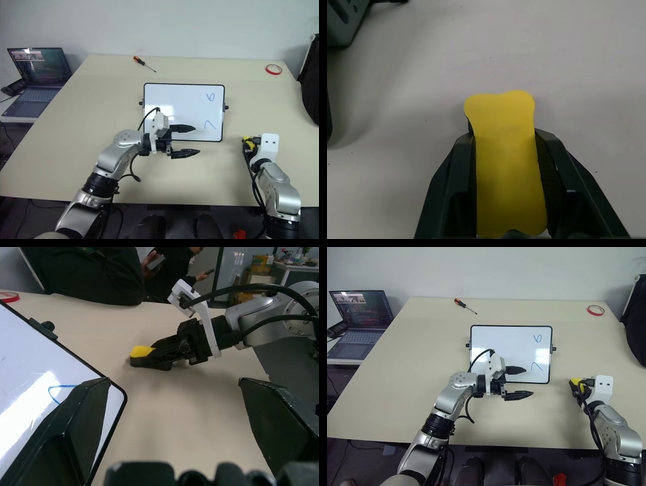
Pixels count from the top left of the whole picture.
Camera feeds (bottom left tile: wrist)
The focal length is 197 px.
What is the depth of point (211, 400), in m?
0.284
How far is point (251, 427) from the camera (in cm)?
9.2
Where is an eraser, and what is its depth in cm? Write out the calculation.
Pixel: (142, 351)
Opposite edges: (150, 368), (152, 347)
Apparent span = √((152 - 150)² + (368 - 347)²) = 21 px
Physical span ≈ 3.5 cm
Depth = focal length · physical span / apparent span = 197 · 3.5 / 21 = 32.8 cm
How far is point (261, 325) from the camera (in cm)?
24.3
